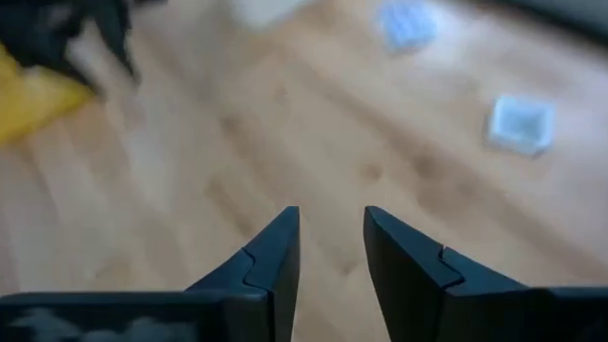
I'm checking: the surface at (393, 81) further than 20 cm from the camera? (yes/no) yes
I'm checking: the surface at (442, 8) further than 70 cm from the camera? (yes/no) no
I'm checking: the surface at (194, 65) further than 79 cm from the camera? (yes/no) no
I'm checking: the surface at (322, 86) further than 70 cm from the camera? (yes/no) no
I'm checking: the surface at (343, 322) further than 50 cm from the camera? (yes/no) no
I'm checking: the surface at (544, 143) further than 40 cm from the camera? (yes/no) no
